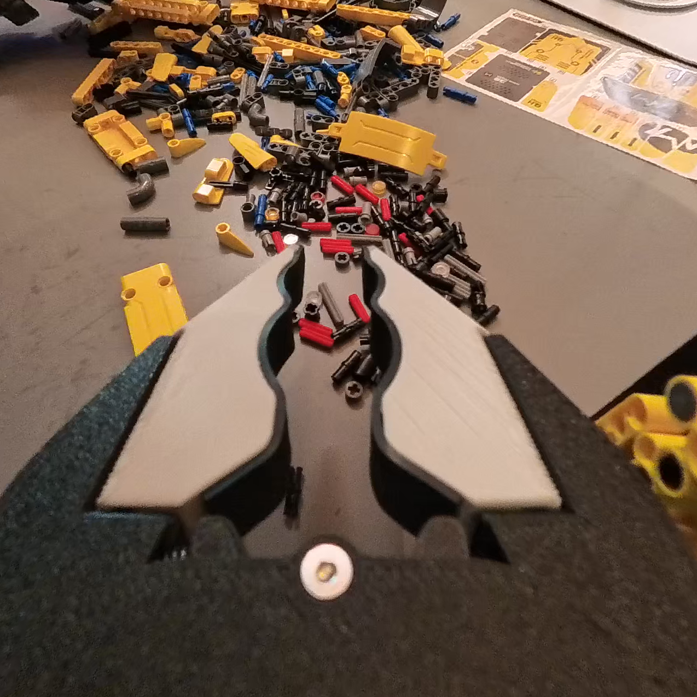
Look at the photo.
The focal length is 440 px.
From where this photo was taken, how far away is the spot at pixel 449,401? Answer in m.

0.082 m

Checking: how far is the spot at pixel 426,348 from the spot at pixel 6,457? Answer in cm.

17.1 cm

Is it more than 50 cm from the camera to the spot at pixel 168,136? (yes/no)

No

